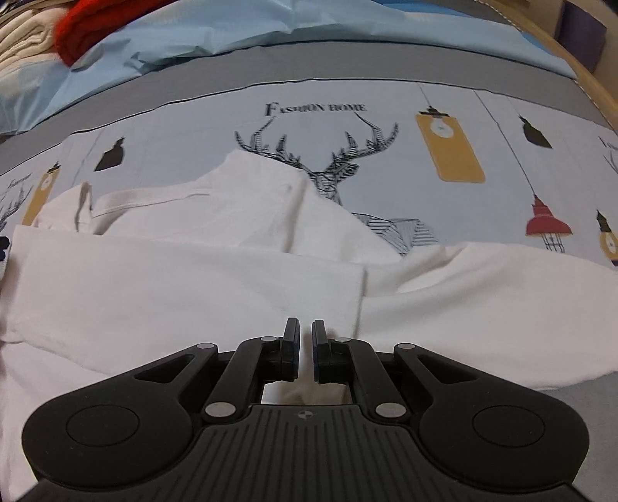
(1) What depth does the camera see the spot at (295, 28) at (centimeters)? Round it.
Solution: approximately 39 cm
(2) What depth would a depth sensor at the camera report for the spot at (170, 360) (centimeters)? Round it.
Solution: approximately 8 cm
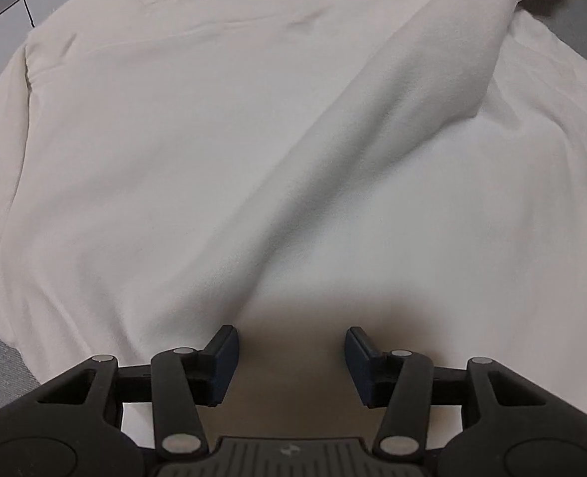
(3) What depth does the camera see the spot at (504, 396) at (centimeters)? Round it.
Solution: approximately 8 cm
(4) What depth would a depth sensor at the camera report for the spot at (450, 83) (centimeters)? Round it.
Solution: approximately 18 cm
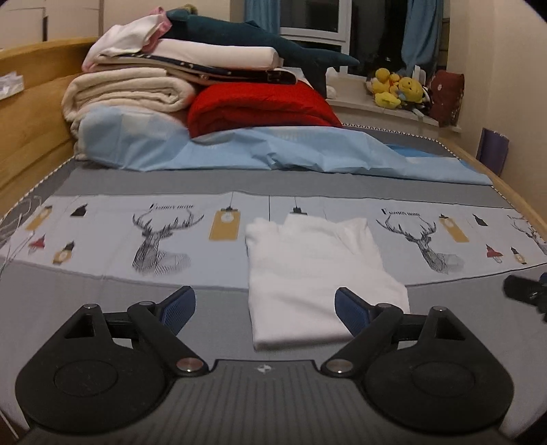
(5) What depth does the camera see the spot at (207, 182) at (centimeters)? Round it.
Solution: approximately 73 cm
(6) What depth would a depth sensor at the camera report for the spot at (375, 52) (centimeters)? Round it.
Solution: approximately 169 cm
